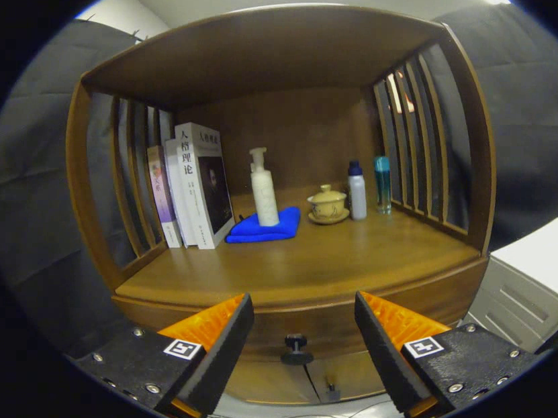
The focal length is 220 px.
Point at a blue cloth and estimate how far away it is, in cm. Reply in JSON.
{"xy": [246, 233], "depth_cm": 40.0}
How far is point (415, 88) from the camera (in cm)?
29.4
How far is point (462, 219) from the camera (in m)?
0.92
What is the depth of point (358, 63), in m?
0.33
